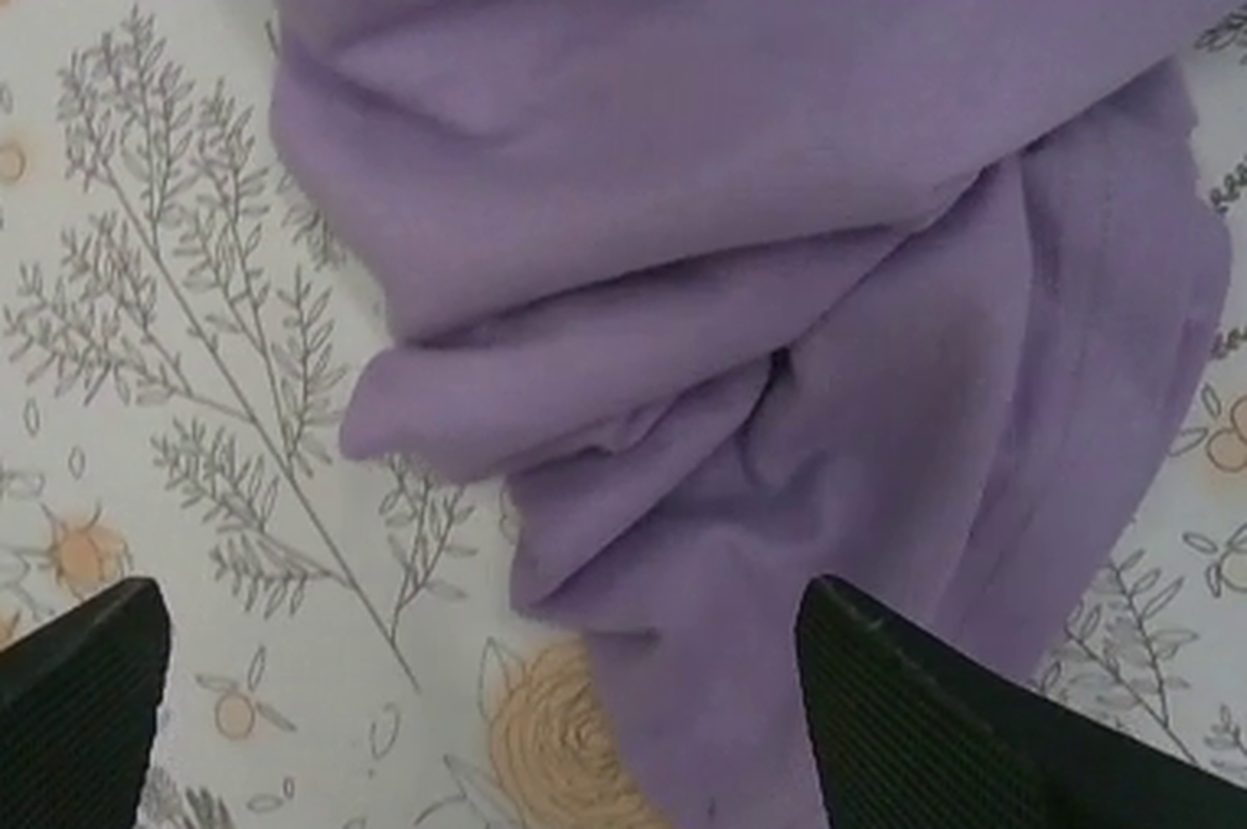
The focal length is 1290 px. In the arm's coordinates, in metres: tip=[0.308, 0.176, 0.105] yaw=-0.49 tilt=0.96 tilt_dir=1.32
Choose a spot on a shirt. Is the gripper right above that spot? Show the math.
Shirt: at (817, 233)
Where the gripper would land: (623, 573)
Error right in the picture ~ 0.035 m
Error up in the picture ~ 0.049 m
Picture right, in the arm's axes = (cos(yaw), sin(yaw)) = (cos(-0.49), sin(-0.49)) = (0.882, -0.471)
Picture up, in the arm's axes = (-sin(yaw), cos(yaw)) = (0.471, 0.882)
Move = error right * picture right + error up * picture up = 0.035 * (0.882, -0.471) + 0.049 * (0.471, 0.882) = (0.054, 0.027) m
New position = tip + move = (0.308, 0.176) + (0.054, 0.027) = (0.362, 0.203) m
Length of the move = sqrt(0.054**2 + 0.027**2) = 0.060 m
Lined up (within 0.02 m)? 0.060 >= 0.02, so no
